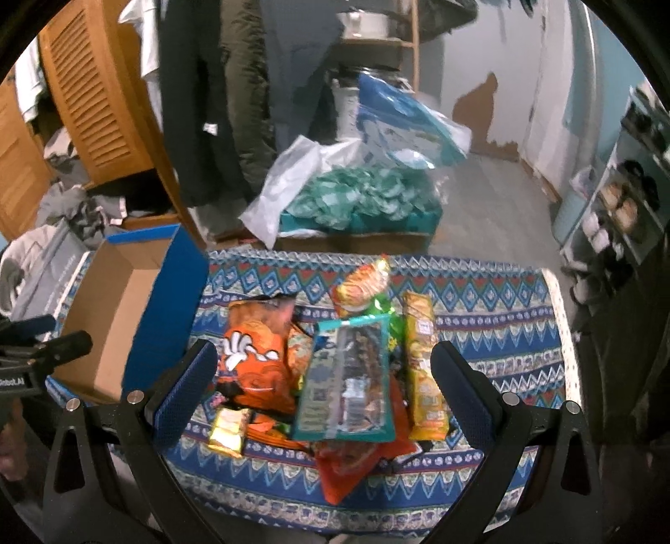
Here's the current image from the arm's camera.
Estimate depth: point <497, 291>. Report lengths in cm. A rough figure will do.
35cm
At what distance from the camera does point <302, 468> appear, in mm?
244mm
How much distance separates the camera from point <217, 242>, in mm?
869mm
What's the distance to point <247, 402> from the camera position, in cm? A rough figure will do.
24cm
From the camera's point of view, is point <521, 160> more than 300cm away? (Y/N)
N
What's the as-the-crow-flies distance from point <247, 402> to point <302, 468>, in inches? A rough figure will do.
5in
